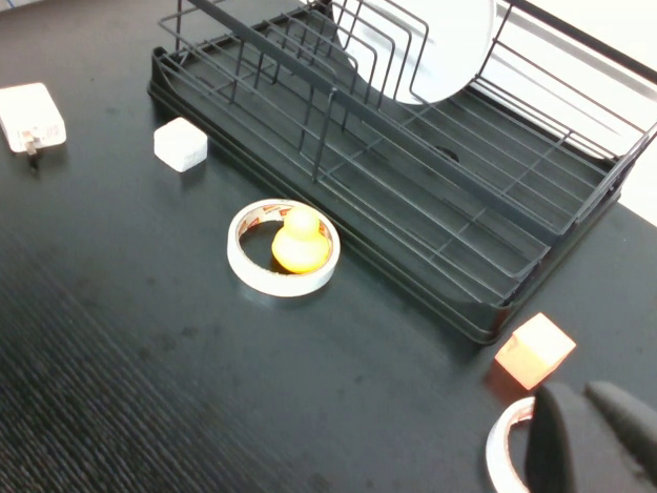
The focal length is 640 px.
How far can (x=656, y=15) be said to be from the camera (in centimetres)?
65.4

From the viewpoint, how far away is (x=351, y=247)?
0.570 m

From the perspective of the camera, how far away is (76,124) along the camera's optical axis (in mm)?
597

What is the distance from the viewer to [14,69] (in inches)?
24.68

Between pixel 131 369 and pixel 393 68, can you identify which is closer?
pixel 131 369

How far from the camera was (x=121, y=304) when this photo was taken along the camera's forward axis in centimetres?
48.1

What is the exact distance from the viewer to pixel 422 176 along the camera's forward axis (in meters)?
0.652

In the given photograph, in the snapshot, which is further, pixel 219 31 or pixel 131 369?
pixel 219 31

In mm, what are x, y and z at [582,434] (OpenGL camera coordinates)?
(37, -28, -94)

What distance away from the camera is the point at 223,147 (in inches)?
24.30

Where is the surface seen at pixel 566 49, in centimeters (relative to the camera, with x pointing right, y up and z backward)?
(26.7, 22.1, -73.1)

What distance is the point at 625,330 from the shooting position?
583 mm

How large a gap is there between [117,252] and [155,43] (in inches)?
11.79

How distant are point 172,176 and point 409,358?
0.876 ft

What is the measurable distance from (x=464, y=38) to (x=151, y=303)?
1.379ft

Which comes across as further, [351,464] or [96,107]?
[96,107]

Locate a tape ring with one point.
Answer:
[502, 449]

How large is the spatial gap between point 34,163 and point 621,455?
560mm
